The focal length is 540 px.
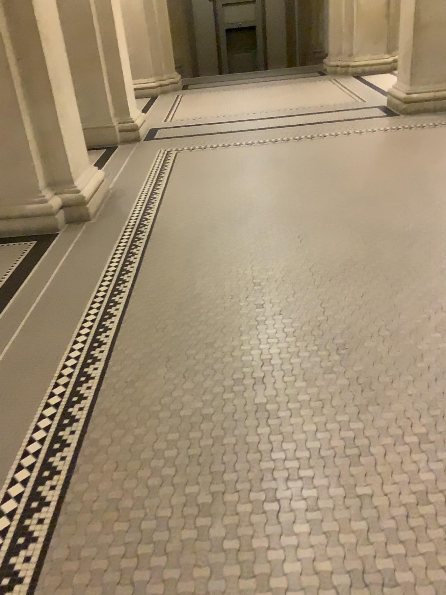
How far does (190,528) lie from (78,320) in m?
1.38

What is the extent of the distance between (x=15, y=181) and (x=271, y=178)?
6.58 ft

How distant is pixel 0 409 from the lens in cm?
210

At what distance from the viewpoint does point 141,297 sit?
2793 mm

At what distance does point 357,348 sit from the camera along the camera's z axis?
224cm

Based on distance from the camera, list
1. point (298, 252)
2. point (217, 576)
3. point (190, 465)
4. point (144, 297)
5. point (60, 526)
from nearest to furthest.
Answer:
point (217, 576)
point (60, 526)
point (190, 465)
point (144, 297)
point (298, 252)

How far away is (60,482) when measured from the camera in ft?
5.71

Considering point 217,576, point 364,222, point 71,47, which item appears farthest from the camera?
point 71,47

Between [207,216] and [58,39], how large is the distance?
1658mm

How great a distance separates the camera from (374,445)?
177 cm

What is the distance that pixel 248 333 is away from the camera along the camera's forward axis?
7.91 ft

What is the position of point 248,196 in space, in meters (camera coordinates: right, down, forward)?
(0.19, -0.77, 4.10)

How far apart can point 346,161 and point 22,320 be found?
314 centimetres

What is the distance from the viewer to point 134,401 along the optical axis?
2.07 metres

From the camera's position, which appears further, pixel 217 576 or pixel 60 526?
pixel 60 526

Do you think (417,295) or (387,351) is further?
(417,295)

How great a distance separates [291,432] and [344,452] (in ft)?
0.63

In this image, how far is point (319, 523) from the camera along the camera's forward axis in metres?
1.53

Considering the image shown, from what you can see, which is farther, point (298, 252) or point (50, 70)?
point (50, 70)

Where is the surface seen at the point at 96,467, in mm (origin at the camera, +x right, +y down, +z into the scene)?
(-420, 564, 1788)

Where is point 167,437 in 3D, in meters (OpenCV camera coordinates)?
(-0.19, 0.49, 1.88)

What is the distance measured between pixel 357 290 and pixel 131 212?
78.8 inches

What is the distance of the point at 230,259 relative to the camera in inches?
122
